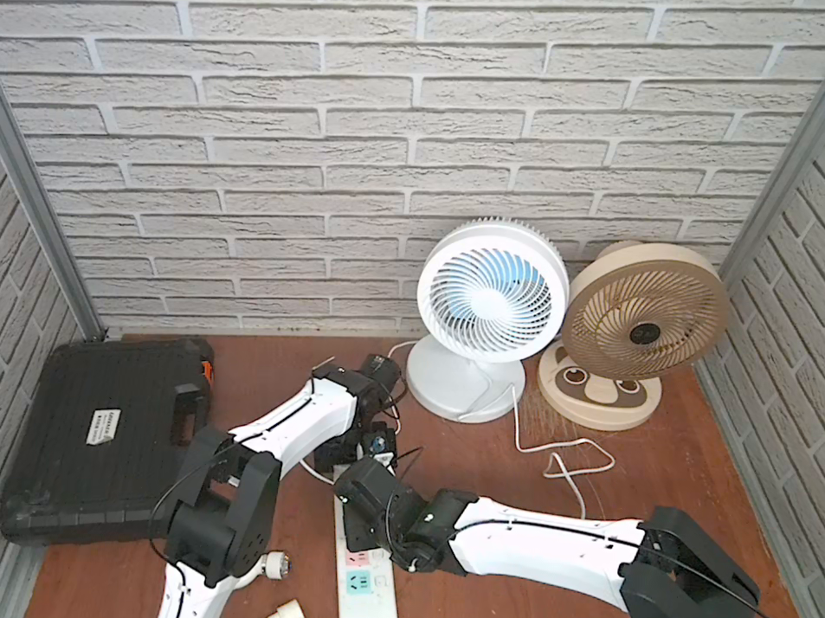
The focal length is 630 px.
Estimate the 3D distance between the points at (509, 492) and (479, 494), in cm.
4.9
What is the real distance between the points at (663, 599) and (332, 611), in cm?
51.4
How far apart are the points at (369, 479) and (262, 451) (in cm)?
12.7
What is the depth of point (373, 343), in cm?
121.6
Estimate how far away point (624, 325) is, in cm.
93.6
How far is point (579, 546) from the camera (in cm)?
53.0
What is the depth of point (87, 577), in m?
0.922
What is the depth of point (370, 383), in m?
0.776
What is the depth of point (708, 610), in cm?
50.0
